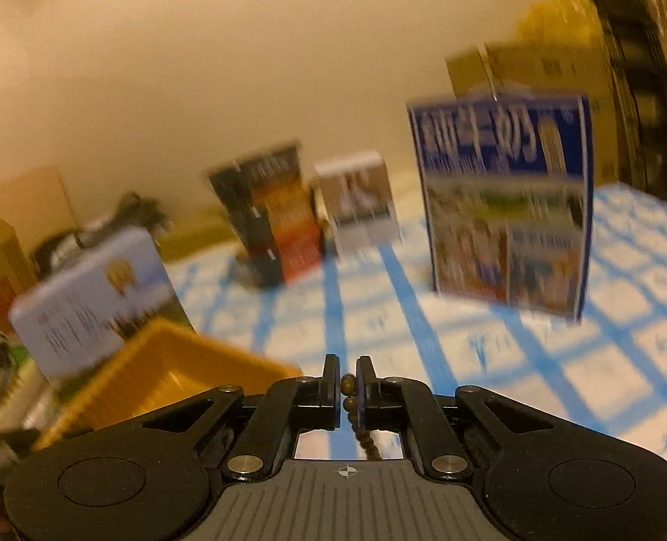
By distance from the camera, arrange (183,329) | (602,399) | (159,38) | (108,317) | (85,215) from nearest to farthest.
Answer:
1. (602,399)
2. (183,329)
3. (108,317)
4. (159,38)
5. (85,215)

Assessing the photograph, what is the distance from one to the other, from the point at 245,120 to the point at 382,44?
563 mm

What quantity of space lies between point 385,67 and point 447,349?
1062mm

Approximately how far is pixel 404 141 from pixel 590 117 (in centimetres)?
98.2

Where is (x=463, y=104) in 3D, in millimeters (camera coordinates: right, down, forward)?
(150, -195, 354)

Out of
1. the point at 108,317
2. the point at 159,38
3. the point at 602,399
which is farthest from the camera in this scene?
the point at 159,38

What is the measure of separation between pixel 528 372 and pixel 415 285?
255mm

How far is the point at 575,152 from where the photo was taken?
0.288 metres

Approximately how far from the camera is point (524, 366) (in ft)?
1.106

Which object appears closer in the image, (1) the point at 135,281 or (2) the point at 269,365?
(2) the point at 269,365

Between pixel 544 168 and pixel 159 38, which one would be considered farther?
pixel 159 38

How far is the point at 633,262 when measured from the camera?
16.90 inches

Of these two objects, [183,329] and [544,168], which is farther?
[183,329]

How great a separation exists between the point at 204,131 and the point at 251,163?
0.743m

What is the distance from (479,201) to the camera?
15.77 inches

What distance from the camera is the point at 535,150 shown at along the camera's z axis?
32.1 centimetres

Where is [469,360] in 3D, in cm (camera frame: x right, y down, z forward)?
(15.8, 10.4, 37.3)

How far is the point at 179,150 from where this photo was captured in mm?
1179

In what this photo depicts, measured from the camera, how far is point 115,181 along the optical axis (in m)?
1.209

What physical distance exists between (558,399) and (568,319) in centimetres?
13.6

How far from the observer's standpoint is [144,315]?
0.505 m

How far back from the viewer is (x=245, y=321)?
0.583m

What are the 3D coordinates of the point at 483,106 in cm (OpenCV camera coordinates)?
(16.8, -18.8, 33.8)
